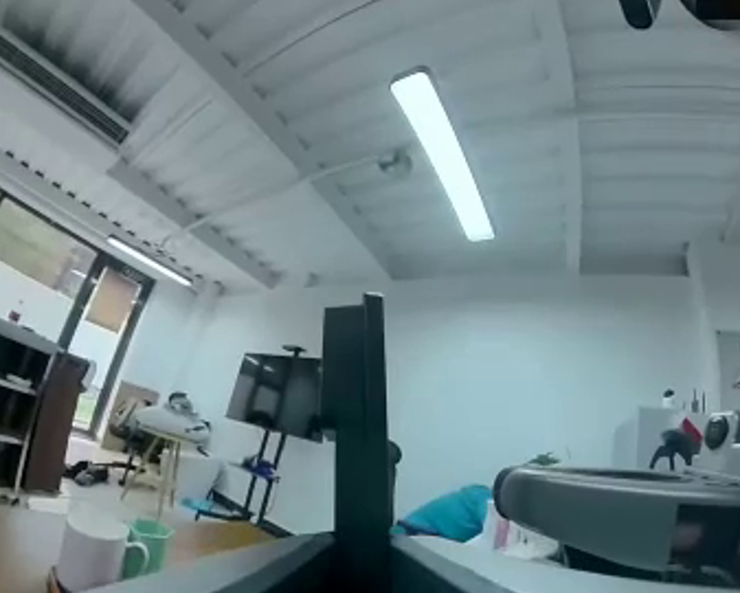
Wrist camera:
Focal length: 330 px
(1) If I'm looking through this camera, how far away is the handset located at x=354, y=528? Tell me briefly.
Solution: Somewhere near 0.09 m.
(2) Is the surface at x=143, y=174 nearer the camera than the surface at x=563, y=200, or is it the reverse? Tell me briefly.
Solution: Pretty sure it's the surface at x=563, y=200.
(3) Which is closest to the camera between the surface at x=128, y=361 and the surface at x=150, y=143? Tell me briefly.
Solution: The surface at x=150, y=143 is the nearer one.
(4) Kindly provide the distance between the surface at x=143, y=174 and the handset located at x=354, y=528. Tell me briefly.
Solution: That's roughly 3.99 m.
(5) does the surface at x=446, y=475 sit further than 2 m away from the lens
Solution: Yes
